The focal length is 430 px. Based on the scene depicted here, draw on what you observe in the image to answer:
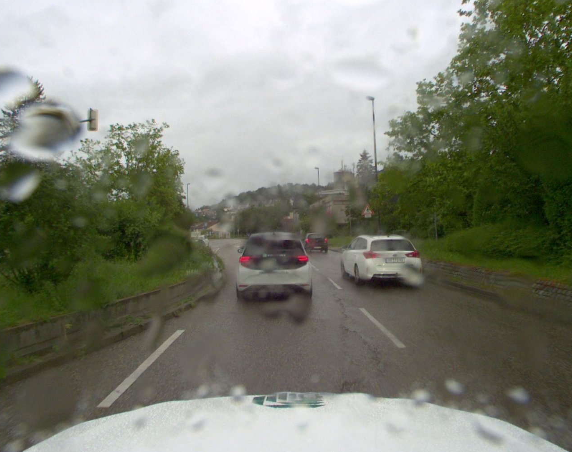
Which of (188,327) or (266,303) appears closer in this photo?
(188,327)

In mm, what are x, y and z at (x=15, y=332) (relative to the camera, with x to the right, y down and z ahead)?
(-3159, 1232, 5027)

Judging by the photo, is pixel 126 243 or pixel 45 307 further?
pixel 126 243

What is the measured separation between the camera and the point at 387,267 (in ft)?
37.5

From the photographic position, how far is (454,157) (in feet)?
78.3

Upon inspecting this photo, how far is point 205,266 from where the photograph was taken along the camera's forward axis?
12498 mm

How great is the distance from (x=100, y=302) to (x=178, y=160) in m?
55.2

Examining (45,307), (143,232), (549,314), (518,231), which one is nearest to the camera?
(45,307)

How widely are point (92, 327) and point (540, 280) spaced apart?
8.86m

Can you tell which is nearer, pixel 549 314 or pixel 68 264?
pixel 68 264

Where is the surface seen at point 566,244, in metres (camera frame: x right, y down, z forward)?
(7.14, 0.47, 11.16)

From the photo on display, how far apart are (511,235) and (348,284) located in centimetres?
526

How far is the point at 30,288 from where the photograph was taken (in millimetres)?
6820

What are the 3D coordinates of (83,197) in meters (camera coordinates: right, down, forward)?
(-3.61, -0.51, 7.70)

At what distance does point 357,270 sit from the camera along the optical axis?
12570 mm

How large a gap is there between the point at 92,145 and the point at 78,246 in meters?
57.5

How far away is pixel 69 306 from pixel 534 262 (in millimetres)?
11316

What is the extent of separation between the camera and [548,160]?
11.3 metres

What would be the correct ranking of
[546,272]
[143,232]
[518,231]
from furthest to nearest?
[518,231] → [143,232] → [546,272]

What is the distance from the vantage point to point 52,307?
19.0ft

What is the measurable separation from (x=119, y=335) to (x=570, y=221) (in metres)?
10.6

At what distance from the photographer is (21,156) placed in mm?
47106

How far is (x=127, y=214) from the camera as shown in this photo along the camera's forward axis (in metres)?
12.2
